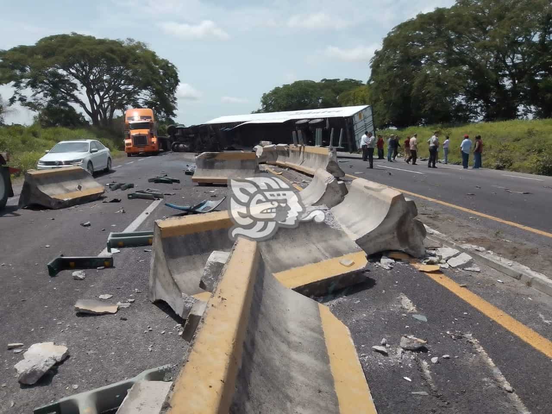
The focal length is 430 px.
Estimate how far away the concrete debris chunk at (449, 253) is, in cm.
568.0
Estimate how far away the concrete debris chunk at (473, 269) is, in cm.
519.5
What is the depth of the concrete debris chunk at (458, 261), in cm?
541.0
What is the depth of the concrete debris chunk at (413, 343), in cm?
345.5
